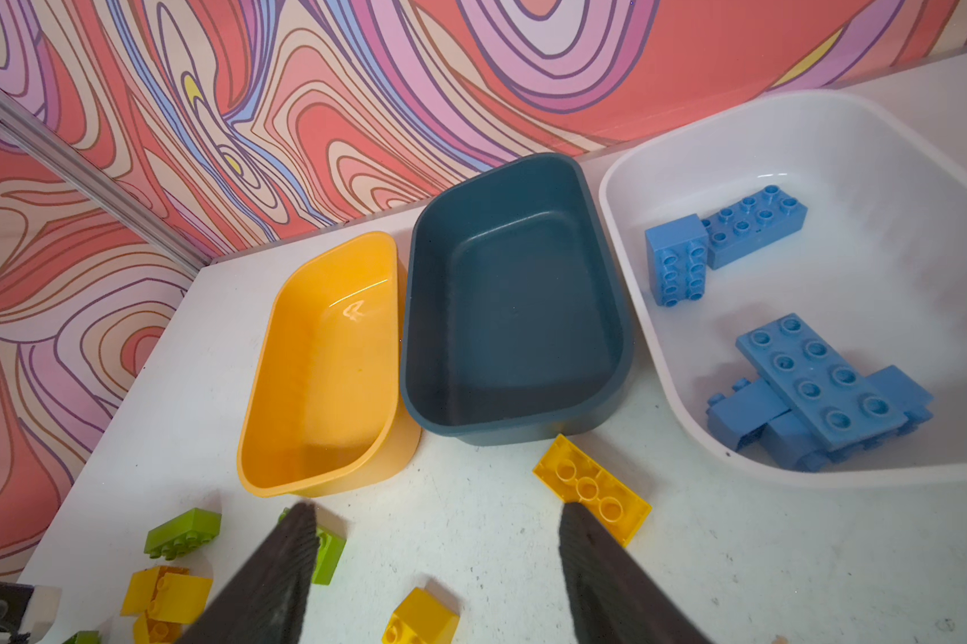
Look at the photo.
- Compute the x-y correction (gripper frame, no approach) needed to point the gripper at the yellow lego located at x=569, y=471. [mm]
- The alignment correction needed for the yellow lego located at x=569, y=471 in the end effector's frame is 92 mm to the right and 115 mm down.
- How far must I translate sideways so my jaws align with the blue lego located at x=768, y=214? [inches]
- It comes to 9.6 in to the right.
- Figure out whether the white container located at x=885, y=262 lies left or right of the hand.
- The answer is right.
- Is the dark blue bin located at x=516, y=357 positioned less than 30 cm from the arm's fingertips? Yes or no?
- yes
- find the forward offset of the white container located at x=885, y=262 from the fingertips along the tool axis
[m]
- Estimated 0.164 m.
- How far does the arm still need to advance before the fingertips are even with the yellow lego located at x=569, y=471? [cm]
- The yellow lego located at x=569, y=471 is 11.4 cm ahead.
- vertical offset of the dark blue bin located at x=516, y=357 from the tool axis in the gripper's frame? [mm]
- The up/down move of the end effector in its own frame that lines it up with the dark blue bin located at x=516, y=357 is 98 mm down.
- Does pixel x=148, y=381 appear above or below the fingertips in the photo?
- In the photo, pixel x=148, y=381 is above the fingertips.
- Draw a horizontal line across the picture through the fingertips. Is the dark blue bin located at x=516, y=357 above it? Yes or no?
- Yes.
